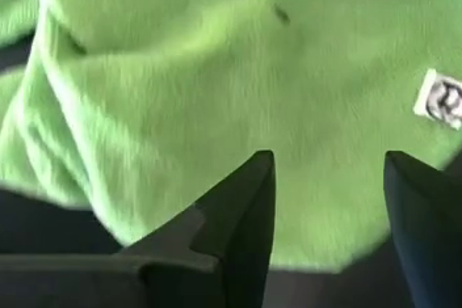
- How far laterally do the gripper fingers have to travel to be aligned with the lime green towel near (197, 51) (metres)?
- 0.048 m to the left, more or less.
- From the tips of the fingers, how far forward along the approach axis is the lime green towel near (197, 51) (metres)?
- 0.068 m along the approach axis.
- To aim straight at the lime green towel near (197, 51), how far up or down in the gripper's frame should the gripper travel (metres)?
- Around 0.014 m up, I think.
